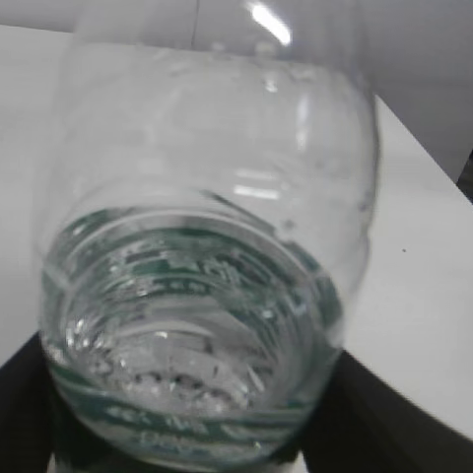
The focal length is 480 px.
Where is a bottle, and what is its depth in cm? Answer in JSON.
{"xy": [208, 191], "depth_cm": 30.2}
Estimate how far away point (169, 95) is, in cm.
43.5
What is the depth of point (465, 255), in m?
0.27
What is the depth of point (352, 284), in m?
0.24
